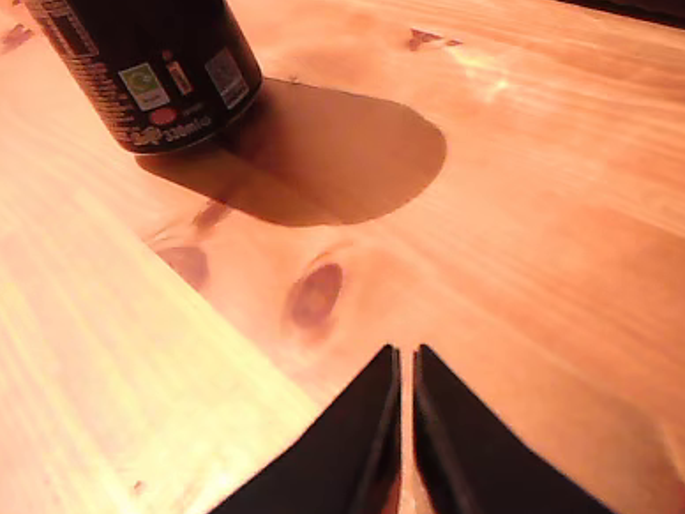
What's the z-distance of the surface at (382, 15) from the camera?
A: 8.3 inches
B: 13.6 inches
B
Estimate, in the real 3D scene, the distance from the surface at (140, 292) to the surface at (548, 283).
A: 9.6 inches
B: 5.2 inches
B
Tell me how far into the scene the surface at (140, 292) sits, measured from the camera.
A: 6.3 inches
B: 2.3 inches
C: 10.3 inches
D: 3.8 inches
C
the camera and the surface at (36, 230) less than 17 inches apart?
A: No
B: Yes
B
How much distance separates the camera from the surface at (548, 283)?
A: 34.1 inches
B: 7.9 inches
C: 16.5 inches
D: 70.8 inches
B
